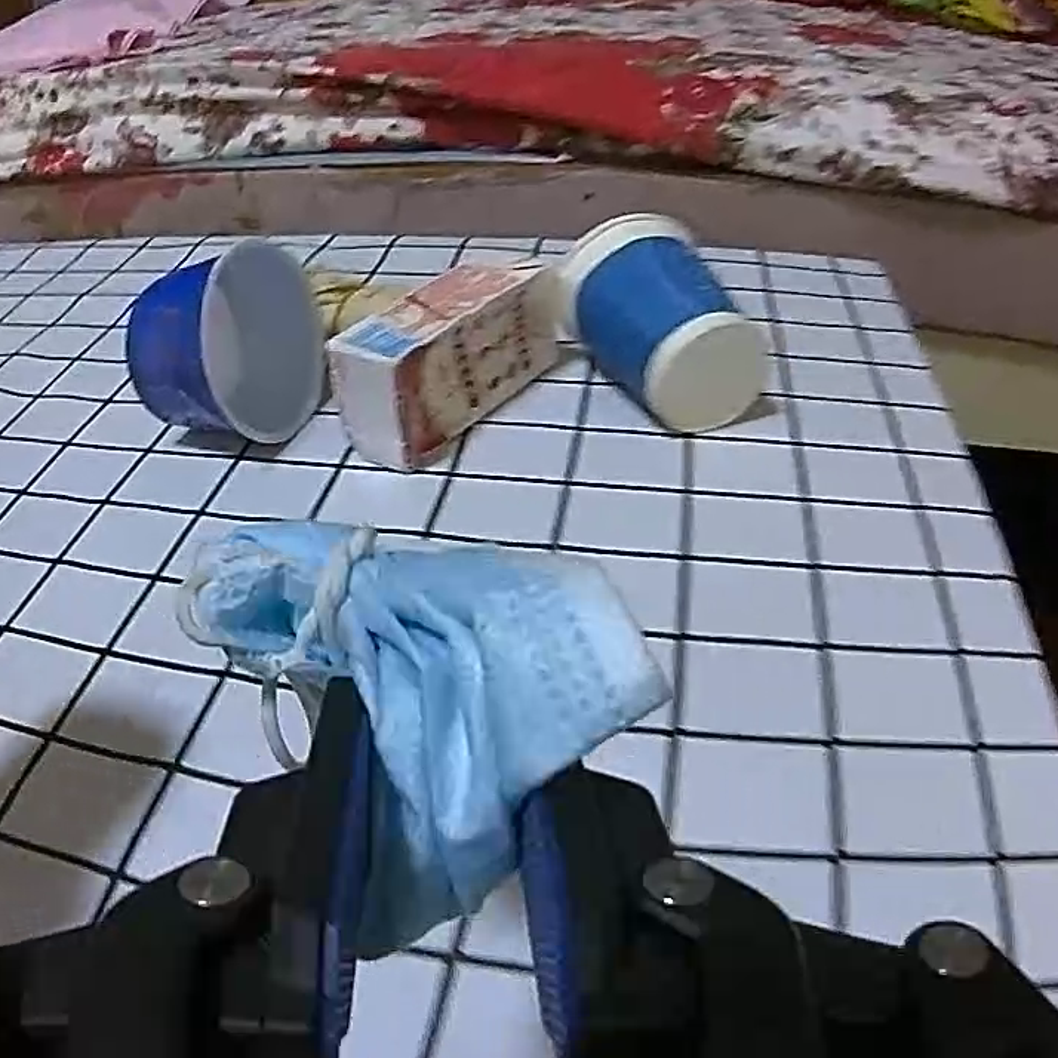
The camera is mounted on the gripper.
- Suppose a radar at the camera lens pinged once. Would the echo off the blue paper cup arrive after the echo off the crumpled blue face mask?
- yes
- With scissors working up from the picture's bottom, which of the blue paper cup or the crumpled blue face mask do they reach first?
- the crumpled blue face mask
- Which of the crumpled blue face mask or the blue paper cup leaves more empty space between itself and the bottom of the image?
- the blue paper cup
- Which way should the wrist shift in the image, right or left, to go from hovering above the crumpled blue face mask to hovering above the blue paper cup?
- right
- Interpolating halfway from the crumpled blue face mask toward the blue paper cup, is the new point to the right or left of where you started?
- right
